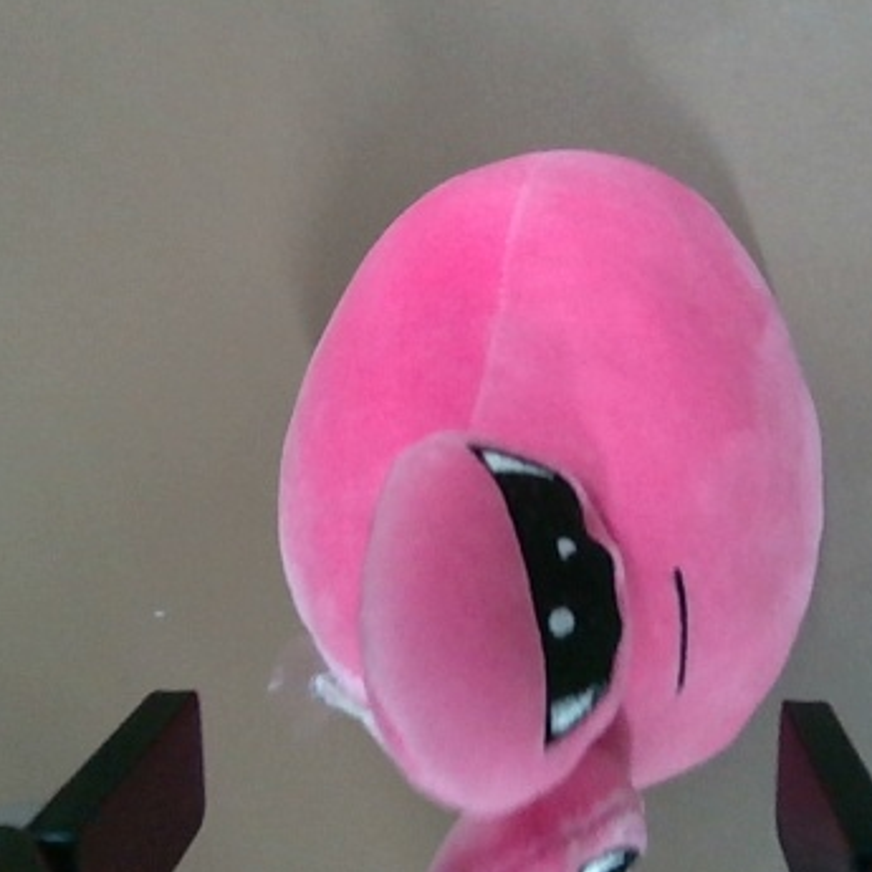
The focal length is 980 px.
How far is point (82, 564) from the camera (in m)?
0.403
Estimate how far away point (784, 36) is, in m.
0.277
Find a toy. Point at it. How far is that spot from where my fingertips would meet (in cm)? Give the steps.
Where the fingertips would meet: at (492, 760), depth ~ 16.4 cm
Toy: at (572, 405), depth ~ 18.8 cm
Ahead = object depth - fingertip depth = 18.8 - 16.4 = 2.4 cm
Right of the fingertips ~ 1.4 cm
Down from the fingertips ~ -5.9 cm
Straight-line distance = sqrt(ahead**2 + right**2 + down**2) = sqrt(2.4**2 + 1.4**2 + (-5.9)**2) = 6.5 cm
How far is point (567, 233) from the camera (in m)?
0.210
